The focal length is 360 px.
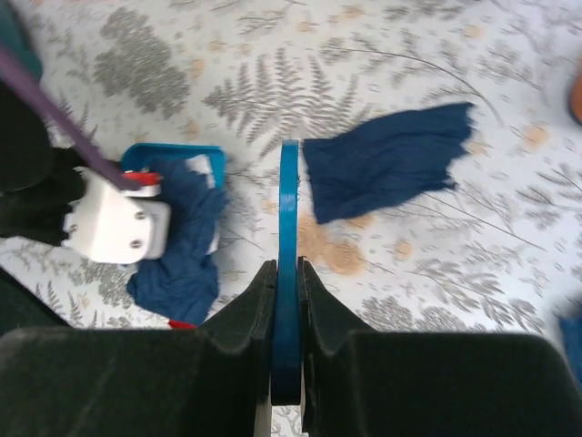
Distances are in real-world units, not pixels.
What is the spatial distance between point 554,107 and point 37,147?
0.338 m

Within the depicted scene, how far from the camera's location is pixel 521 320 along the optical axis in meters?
0.279

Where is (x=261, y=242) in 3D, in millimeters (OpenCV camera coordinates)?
(-28, 19, 336)

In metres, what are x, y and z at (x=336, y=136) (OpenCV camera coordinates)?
(0.038, -0.074, 0.307)

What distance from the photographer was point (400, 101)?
0.961 feet

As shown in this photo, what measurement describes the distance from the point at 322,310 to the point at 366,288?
0.228m

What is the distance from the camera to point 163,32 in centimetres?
35.0

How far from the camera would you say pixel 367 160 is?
292 mm

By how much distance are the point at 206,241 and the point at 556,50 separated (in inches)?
11.77

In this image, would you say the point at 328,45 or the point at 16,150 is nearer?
the point at 16,150

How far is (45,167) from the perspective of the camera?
0.595ft

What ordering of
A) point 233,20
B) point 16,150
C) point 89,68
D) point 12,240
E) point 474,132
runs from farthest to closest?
point 12,240 > point 89,68 > point 233,20 > point 474,132 > point 16,150

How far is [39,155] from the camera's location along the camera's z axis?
0.179m

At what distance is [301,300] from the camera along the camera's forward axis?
3.99 inches

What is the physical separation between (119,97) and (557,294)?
1.433ft

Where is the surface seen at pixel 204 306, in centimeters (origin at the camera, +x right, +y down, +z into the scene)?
(-7.0, 6.8, 28.8)

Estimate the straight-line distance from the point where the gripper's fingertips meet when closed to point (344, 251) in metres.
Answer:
0.172

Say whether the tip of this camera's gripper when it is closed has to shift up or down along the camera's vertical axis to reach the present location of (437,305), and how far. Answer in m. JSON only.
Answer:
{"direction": "down", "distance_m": 0.050}

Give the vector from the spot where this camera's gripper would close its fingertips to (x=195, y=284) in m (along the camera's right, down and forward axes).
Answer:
(-0.076, 0.031, 0.142)

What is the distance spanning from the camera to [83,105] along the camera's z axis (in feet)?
1.258

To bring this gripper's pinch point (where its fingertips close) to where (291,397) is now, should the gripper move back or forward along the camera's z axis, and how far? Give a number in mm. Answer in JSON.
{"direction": "back", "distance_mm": 50}

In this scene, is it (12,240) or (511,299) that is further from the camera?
(12,240)

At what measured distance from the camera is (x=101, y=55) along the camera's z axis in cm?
37.2

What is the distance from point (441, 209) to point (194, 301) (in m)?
0.214

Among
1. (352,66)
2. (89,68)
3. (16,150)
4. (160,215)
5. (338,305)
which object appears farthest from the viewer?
(89,68)

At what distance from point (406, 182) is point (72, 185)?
24.7cm

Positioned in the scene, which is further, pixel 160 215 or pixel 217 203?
pixel 217 203
